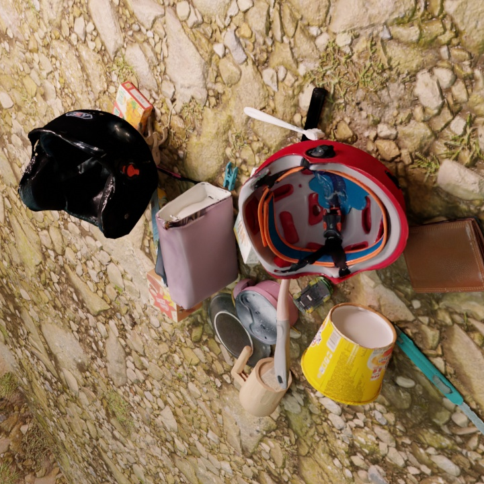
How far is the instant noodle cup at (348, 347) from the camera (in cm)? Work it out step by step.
Edge pixels: (366, 306), (334, 401)
Real size parallel to the image plane ~ 15.9 cm
Apparent size = sqrt((366 - 334)**2 + (401 - 306)**2) = 100 px
Focal length ~ 620 px
Distance = focal length * real size / apparent size = 620 * 15.9 / 100 = 98.6 cm
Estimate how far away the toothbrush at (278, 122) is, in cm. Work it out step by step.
Edge pixels: (243, 111), (323, 137)
Real size parallel to the image plane ~ 12.8 cm
Apparent size = sqrt((323 - 243)**2 + (137 - 111)**2) = 84 px
Distance = focal length * real size / apparent size = 620 * 12.8 / 84 = 94.5 cm
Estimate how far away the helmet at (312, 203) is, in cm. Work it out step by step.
Edge pixels: (238, 210), (406, 210)
Real size parallel to the image plane ~ 23.8 cm
Apparent size = 406 - 238 = 168 px
Distance = focal length * real size / apparent size = 620 * 23.8 / 168 = 87.8 cm
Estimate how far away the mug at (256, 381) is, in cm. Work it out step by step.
Edge pixels: (244, 347), (272, 413)
Real size parallel to the image plane ~ 14.8 cm
Apparent size = sqrt((272 - 244)**2 + (413 - 347)**2) = 72 px
Distance = focal length * real size / apparent size = 620 * 14.8 / 72 = 127.4 cm
